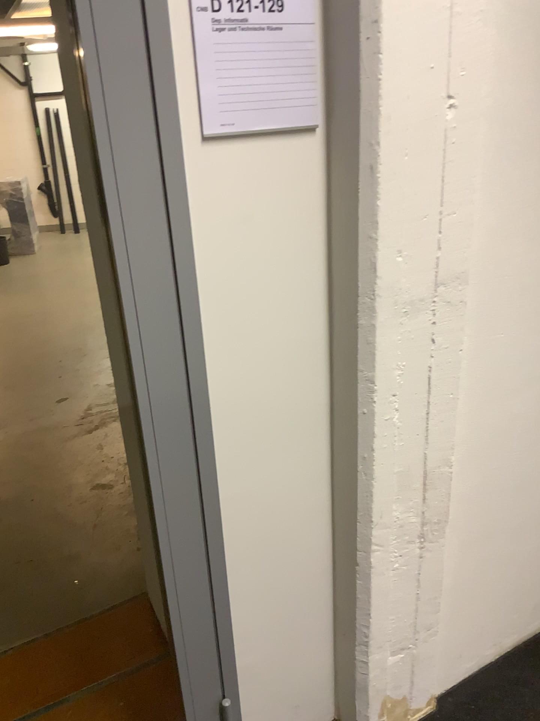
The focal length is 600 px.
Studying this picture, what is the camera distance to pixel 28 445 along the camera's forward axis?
12.1 ft

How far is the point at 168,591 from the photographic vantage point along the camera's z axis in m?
1.28

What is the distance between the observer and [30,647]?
2080 mm

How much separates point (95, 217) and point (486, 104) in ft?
2.30

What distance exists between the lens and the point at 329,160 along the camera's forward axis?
1061mm

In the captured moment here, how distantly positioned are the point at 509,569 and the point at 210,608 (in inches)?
33.9

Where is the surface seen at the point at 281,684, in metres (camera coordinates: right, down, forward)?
(0.03, 0.82, 1.48)

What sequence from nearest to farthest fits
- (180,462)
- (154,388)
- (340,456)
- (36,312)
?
1. (154,388)
2. (180,462)
3. (340,456)
4. (36,312)

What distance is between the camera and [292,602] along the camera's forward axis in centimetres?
141

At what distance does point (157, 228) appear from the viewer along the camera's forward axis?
3.17 feet

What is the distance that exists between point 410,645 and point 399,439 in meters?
0.62

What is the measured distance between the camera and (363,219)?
1.02 m

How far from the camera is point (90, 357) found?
329cm

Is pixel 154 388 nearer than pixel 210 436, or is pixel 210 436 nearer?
pixel 154 388

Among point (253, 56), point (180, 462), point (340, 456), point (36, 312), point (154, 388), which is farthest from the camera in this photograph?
point (36, 312)

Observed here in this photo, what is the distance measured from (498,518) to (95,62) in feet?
4.46

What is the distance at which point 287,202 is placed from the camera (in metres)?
1.06

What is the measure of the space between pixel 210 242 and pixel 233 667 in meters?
0.98

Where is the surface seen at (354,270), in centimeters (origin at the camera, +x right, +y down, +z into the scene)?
(16, -15, 109)

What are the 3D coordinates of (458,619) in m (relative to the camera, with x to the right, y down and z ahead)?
(0.51, 0.71, 1.60)

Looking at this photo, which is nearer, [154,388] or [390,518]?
[154,388]

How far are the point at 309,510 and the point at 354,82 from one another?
2.87ft

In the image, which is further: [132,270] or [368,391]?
[368,391]
